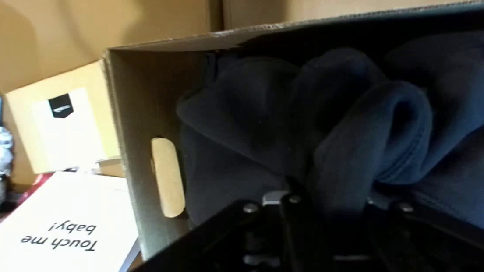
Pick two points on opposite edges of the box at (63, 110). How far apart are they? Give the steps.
Physical size ≈ 16.8 cm
Edges: (52, 77), (83, 166)
Size in pixels = sqrt((83 - 52)^2 + (166 - 77)^2) = 94 px
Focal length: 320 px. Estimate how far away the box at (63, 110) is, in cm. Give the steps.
Distance = focal length * physical size / size in pixels = 320 * 16.8 / 94 = 57.2 cm
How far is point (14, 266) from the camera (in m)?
0.459
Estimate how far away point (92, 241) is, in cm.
49.6
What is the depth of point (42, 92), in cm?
58.8
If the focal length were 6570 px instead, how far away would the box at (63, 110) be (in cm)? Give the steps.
Distance = focal length * physical size / size in pixels = 6570 * 16.8 / 94 = 1174.2 cm
